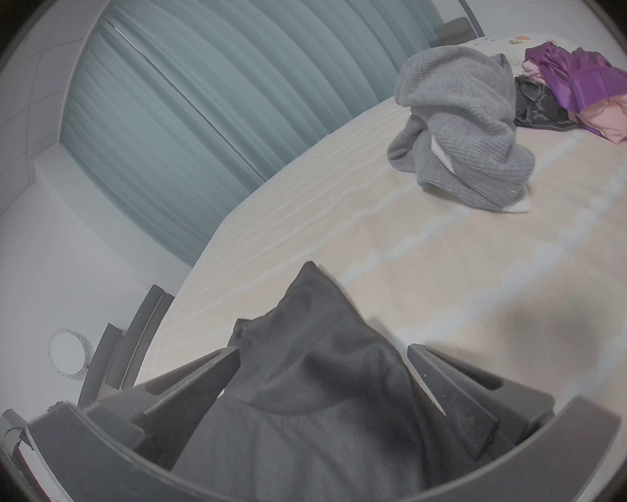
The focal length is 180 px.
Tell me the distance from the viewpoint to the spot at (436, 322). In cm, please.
I'd say 9.9 centimeters.

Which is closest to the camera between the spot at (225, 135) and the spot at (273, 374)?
the spot at (273, 374)

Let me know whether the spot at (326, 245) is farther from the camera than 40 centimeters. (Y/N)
N

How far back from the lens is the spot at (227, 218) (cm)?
119.8 centimeters or so.

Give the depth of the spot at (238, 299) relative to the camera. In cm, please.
The camera is 29.2 centimeters from the spot at (238, 299).

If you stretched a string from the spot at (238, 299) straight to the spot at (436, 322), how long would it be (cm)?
Estimated: 28.2 centimeters.

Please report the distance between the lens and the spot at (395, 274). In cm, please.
Around 14.2 centimeters.

